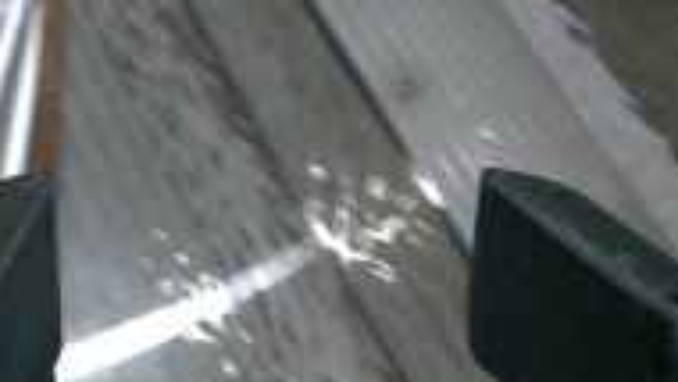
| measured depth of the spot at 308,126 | 259 mm |
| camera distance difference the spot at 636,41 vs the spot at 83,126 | 61 mm |
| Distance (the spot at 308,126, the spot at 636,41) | 152 mm |
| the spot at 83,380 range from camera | 233 mm |
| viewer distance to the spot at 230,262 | 254 mm |
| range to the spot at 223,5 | 282 mm |
